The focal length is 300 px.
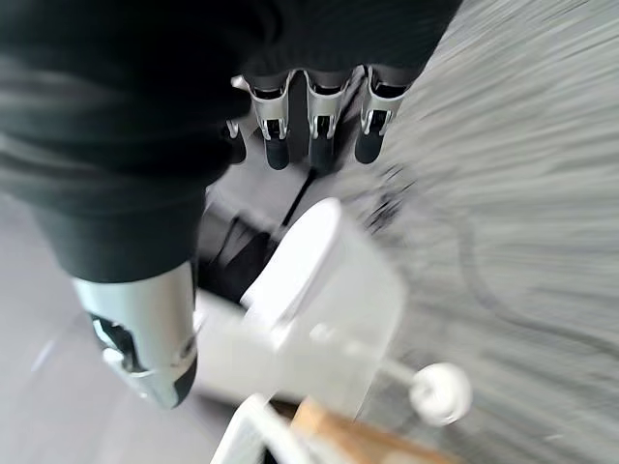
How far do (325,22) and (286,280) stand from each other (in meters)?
0.894

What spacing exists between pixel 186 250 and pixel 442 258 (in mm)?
1058

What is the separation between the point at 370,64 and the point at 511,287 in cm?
89.5

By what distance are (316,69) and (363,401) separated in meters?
1.027

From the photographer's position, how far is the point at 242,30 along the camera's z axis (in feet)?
0.180

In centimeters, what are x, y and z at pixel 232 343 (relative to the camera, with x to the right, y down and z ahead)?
(-15.4, 24.3, 75.9)

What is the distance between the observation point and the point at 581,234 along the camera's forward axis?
2.346 ft

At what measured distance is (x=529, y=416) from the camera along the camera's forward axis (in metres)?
0.617

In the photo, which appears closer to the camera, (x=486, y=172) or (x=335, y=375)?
(x=335, y=375)

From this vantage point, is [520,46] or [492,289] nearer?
[492,289]

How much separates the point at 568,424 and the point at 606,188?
549 mm

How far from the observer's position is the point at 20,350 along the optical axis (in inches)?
41.77

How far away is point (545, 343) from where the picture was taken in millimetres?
661

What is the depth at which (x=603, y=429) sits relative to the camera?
1.697 feet

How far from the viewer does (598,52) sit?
0.913 metres

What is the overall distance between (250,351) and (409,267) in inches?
25.64

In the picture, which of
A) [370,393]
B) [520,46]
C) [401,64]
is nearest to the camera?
[401,64]

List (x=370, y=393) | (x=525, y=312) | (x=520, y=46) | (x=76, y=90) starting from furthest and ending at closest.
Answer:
(x=520, y=46)
(x=370, y=393)
(x=525, y=312)
(x=76, y=90)

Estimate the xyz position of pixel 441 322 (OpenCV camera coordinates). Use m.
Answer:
(0.424, 0.220, 0.882)

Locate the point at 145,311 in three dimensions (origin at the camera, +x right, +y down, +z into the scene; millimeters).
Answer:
(-36, 16, 73)

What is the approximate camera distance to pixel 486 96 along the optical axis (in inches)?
49.31

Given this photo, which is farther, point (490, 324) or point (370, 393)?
point (370, 393)

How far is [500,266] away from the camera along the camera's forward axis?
0.831 m
